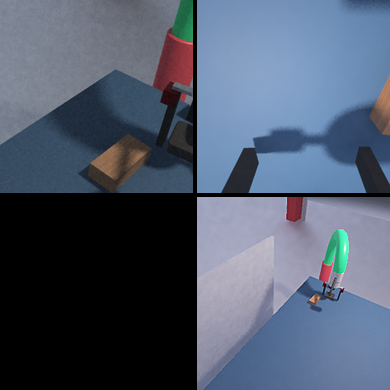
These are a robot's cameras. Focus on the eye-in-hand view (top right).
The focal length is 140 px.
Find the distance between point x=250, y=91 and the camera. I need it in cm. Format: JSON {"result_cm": 11.8}
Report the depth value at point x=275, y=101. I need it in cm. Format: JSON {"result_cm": 12.0}
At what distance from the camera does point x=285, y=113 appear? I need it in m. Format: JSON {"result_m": 0.124}
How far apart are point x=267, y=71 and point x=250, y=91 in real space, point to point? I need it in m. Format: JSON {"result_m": 0.023}
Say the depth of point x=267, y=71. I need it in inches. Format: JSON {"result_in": 4.3}
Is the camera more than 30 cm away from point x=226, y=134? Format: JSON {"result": false}
